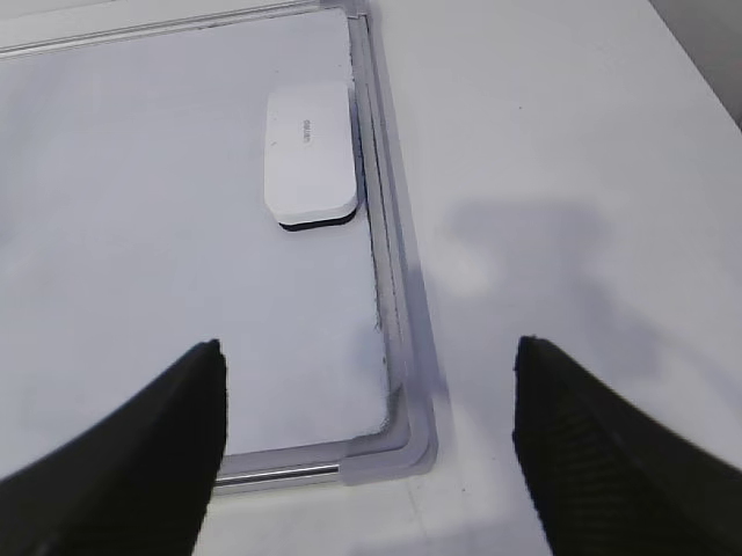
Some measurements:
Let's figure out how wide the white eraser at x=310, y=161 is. I'd say 6.1 centimetres.
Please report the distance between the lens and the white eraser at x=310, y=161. About 38.5 centimetres from the camera.
